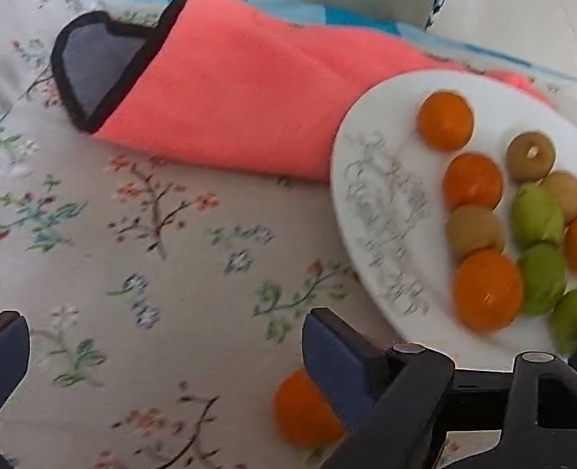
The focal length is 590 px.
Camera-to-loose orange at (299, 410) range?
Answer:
about 0.201 metres
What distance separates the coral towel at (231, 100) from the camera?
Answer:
about 0.280 metres
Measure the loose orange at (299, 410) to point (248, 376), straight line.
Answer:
about 0.032 metres
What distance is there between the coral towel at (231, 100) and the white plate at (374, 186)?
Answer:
about 0.080 metres
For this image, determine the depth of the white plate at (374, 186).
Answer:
about 0.276 metres
